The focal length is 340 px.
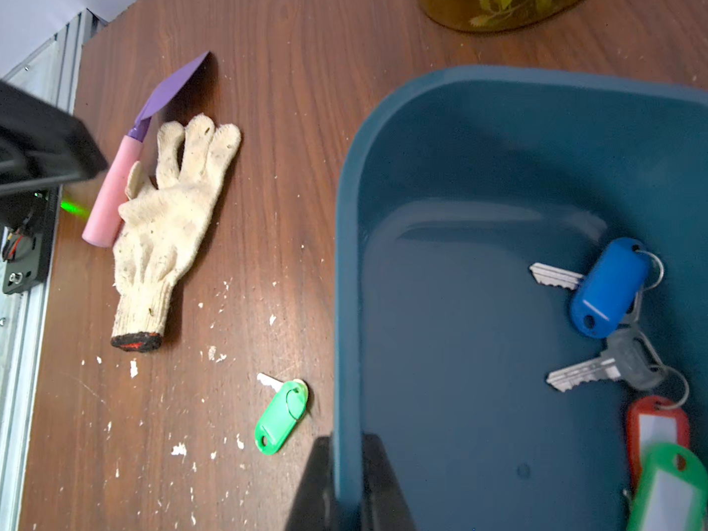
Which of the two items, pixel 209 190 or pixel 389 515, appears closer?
pixel 389 515

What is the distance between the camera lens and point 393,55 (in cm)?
24.9

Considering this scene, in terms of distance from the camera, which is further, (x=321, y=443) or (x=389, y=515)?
(x=321, y=443)

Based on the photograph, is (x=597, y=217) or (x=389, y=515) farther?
(x=597, y=217)

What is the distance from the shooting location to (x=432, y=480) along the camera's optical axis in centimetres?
14.2

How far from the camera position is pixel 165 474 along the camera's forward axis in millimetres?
232

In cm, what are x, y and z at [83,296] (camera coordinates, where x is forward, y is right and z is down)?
(30.9, -26.6, 2.9)

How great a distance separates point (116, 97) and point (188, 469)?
386mm

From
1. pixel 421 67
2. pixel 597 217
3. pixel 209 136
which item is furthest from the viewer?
pixel 209 136

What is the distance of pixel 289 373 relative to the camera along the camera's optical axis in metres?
0.22

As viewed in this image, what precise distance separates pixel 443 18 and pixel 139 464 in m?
0.37

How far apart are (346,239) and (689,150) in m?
0.14

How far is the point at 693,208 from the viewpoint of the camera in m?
0.14

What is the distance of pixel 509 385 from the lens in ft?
0.52

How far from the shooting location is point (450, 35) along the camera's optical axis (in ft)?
0.78

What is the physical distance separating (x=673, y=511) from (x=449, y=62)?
24.2cm

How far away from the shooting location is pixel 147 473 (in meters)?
0.24

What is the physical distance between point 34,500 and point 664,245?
0.47 m

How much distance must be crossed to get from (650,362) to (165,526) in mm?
297

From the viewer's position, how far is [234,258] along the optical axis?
0.26 metres

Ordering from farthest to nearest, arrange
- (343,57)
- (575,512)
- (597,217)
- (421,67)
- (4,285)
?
(4,285) > (343,57) > (421,67) > (597,217) > (575,512)

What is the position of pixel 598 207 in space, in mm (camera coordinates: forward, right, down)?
(169, 115, -26)

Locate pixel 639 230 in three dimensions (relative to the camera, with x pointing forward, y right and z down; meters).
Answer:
(0.161, 0.128, -0.015)
